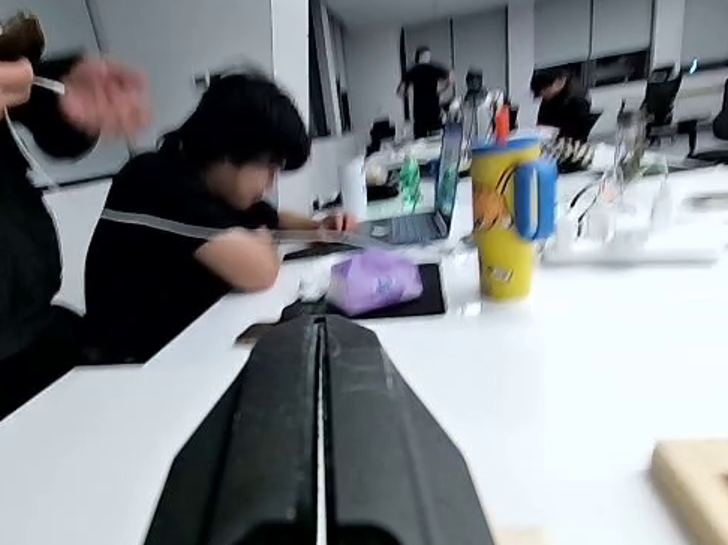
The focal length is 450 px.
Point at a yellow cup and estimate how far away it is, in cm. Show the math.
Pixel: (516, 183)
Opposite edges: (512, 140), (520, 297)
Span in the image = sqrt((520 - 512)^2 + (297 - 140)^2) = 157 px
True span: about 20.4 cm
Depth = focal length * true span / span in the image = 450 * 20.4 / 157 = 58.5 cm
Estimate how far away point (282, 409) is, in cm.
6.6
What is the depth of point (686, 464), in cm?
28.4
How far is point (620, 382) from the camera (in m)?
0.410
